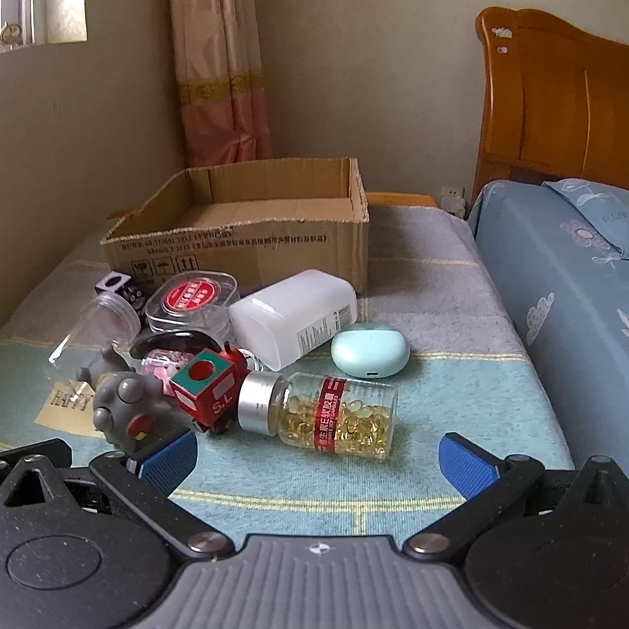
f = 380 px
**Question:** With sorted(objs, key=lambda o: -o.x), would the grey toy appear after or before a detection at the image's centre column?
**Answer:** after

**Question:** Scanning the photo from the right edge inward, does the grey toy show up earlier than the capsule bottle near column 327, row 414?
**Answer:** no

